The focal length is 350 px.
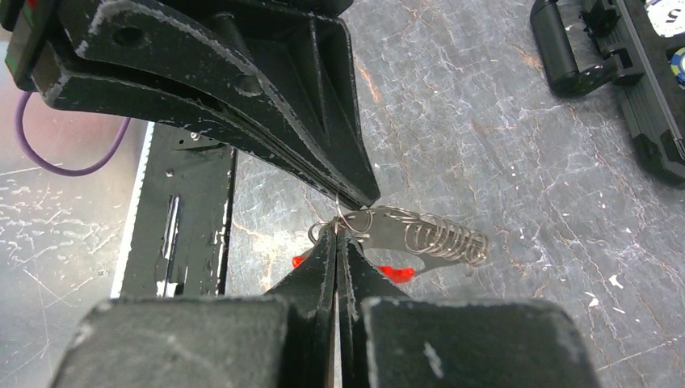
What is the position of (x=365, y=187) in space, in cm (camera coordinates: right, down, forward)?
(1.1, -0.3, 15.2)

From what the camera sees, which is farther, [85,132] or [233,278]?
[85,132]

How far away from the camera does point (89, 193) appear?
43.1cm

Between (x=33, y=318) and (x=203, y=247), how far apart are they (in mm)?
210

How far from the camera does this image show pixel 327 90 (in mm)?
148

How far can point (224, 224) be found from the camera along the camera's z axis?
37.8cm

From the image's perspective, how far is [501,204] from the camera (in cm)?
32.4

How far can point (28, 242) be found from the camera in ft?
1.388

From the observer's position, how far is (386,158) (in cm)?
36.5

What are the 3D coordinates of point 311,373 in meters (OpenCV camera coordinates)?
(-0.005, 0.029, 0.057)

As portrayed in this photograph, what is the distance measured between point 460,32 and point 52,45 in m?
0.407

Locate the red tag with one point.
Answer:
(397,272)

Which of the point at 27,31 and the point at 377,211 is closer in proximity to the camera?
the point at 27,31

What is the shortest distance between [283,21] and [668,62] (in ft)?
1.075

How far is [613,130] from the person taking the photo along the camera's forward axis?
32.6 centimetres

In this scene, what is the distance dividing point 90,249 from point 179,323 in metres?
0.462

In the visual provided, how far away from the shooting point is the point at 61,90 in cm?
9.2
